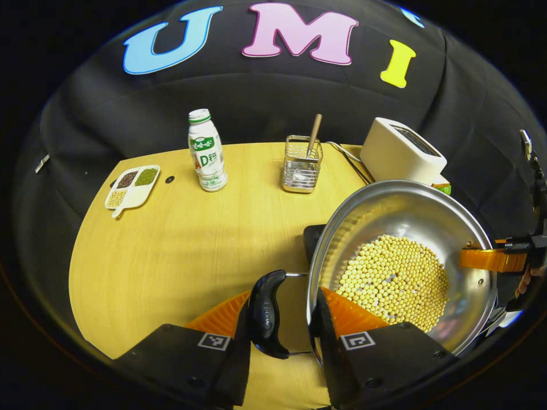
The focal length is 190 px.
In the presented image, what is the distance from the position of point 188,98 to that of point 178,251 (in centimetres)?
51.7

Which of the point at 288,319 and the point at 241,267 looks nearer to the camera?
the point at 288,319

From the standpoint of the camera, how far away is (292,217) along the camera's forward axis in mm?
359

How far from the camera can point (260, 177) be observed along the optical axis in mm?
443

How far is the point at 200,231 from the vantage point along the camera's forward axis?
1.084 feet

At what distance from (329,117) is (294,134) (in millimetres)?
153

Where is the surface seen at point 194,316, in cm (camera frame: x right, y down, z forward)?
(-12.7, 19.7, 21.6)

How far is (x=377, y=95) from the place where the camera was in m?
0.512

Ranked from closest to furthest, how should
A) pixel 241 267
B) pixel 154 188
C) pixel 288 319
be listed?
1. pixel 288 319
2. pixel 241 267
3. pixel 154 188

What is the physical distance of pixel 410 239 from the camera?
0.205 metres

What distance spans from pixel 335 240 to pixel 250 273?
17.6 cm

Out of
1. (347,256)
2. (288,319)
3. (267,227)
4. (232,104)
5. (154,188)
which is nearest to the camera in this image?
(347,256)

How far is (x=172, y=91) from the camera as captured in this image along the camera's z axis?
40.4cm

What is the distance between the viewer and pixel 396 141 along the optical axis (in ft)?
1.056

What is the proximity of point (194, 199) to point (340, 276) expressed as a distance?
34.2 cm

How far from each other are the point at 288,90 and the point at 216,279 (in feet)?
2.051

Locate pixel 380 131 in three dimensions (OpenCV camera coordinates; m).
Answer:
(0.272, -0.218, 0.374)

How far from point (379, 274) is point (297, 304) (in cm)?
13.3

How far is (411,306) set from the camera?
139 mm

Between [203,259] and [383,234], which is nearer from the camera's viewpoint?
[383,234]

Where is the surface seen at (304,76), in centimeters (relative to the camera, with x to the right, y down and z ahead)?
(9.3, -48.1, 44.9)

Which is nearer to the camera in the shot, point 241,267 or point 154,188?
point 241,267

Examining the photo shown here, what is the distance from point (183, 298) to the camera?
23.6 cm
